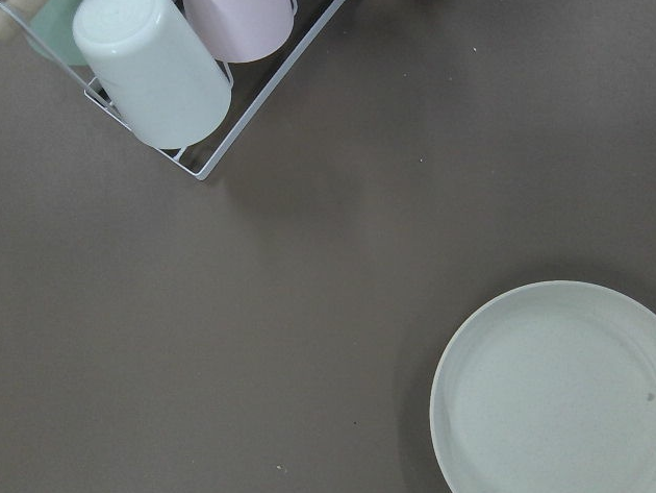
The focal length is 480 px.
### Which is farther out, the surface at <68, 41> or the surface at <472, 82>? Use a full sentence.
Of the surface at <68, 41> and the surface at <472, 82>, the one farther from the camera is the surface at <472, 82>.

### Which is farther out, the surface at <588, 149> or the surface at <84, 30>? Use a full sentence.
Of the surface at <588, 149> and the surface at <84, 30>, the one farther from the camera is the surface at <588, 149>.

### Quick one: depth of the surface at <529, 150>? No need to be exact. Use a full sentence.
Relative to the camera, the surface at <529, 150> sits at a depth of 41 centimetres.

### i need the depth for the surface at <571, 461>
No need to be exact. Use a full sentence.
The surface at <571, 461> has a depth from the camera of 36 centimetres.

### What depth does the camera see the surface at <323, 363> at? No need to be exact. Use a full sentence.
The distance from the camera to the surface at <323, 363> is 39 centimetres.

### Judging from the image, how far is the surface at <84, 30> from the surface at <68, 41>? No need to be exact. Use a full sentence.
From the surface at <84, 30> to the surface at <68, 41> it is 6 centimetres.

